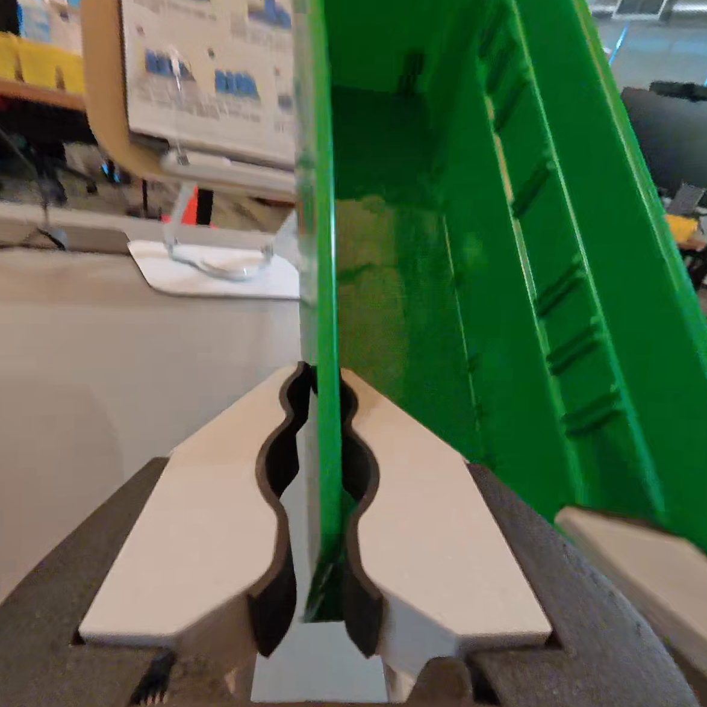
### please estimate depth for point <392, 488>
(Unit: mm)
around 86mm

### If I'm looking through this camera, how far away is point <173, 3> in mm?
around 479mm

### Find the distance between point <476, 371> and the camera. (Unit: mm)
around 228mm

### Taking 1000mm as the threshold, is point <242, 14> beyond it from the camera?
no

